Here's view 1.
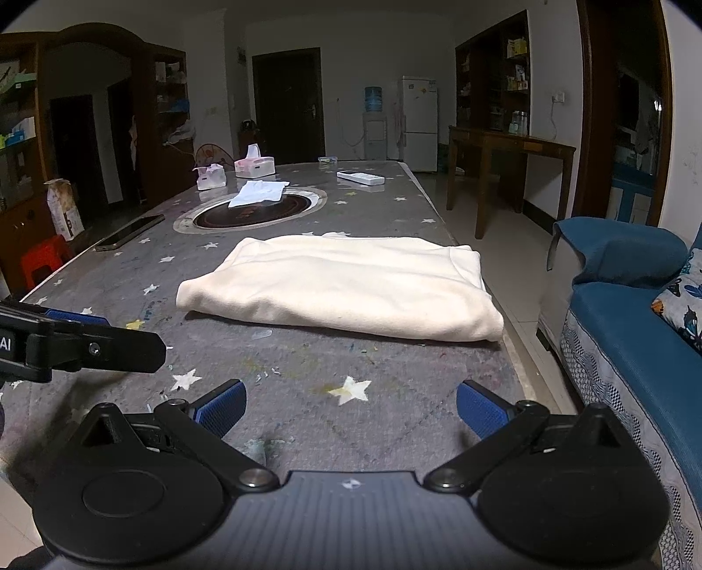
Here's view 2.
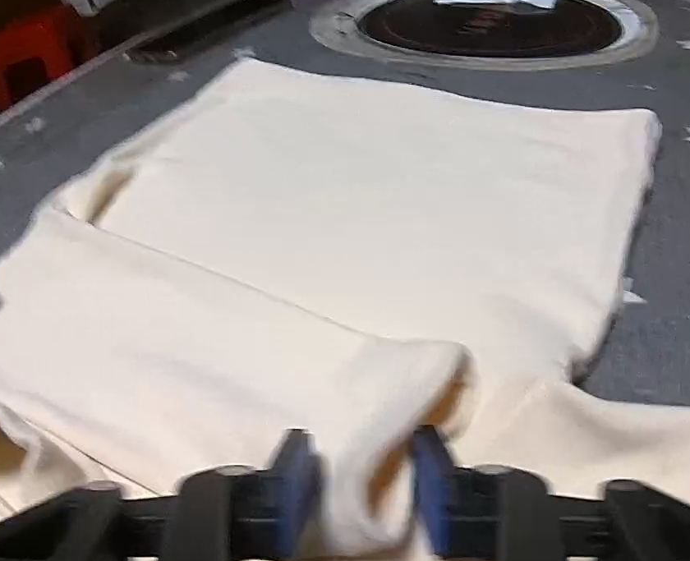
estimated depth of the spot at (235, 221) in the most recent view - 0.3 m
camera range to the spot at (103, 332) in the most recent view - 0.2 m
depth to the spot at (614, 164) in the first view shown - 1.7 m
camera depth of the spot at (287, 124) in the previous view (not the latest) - 4.4 m
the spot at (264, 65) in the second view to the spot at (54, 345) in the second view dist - 0.3 m
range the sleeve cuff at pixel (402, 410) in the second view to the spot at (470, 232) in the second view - 0.1 m
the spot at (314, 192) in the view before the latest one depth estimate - 0.7 m
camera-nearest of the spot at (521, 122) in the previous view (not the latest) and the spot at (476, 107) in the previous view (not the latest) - The spot at (521, 122) in the previous view (not the latest)
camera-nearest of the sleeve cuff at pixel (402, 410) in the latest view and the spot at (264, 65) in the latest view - The sleeve cuff at pixel (402, 410) in the latest view
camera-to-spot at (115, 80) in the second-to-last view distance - 2.9 m
